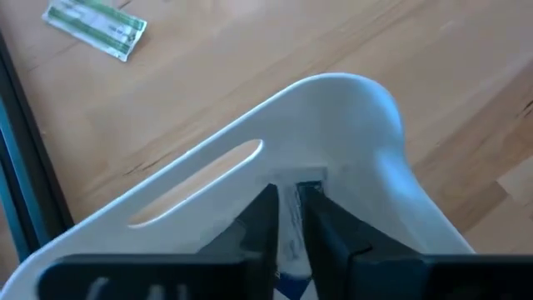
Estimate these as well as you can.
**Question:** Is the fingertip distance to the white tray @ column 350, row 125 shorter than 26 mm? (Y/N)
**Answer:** N

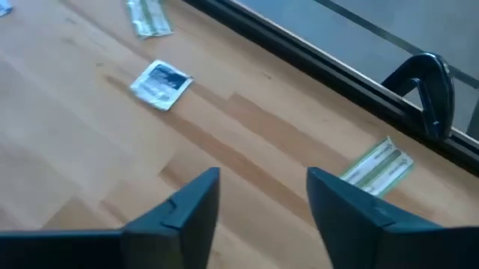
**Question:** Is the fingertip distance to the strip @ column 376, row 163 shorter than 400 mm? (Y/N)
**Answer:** Y

